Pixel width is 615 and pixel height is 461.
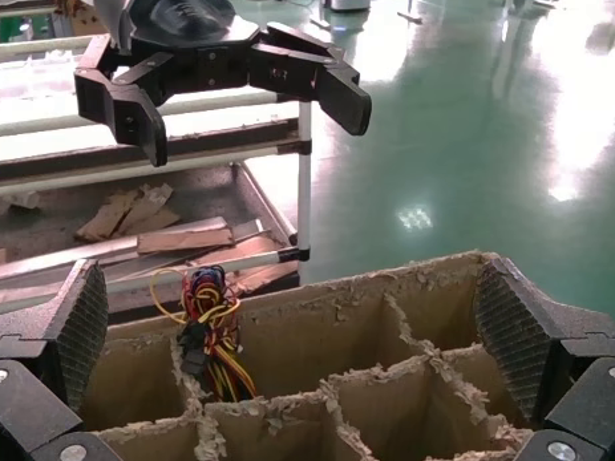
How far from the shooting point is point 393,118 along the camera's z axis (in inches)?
140.87

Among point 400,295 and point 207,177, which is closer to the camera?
point 400,295

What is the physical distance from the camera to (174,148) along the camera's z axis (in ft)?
3.717

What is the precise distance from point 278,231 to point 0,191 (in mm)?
696

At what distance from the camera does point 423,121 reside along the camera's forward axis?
355.2 cm

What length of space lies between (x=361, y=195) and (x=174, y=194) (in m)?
1.231

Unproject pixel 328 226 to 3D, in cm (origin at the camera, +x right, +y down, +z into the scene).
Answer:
(8.5, -1.6, 253.5)

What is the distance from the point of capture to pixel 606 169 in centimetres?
303.5

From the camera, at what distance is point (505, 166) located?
305.6 cm

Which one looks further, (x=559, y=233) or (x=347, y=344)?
(x=559, y=233)

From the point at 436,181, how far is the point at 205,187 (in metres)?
1.489

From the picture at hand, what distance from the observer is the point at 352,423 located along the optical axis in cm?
44.3

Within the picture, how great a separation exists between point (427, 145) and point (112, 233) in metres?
2.141

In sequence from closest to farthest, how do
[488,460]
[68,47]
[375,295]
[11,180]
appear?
[488,460]
[375,295]
[11,180]
[68,47]

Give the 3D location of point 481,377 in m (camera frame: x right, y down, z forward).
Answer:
(0.136, 0.117, 0.470)

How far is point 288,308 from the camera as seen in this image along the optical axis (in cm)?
50.1

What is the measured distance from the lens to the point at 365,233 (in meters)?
2.504

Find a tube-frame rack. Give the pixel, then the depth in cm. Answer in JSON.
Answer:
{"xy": [15, 185], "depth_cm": 103.2}
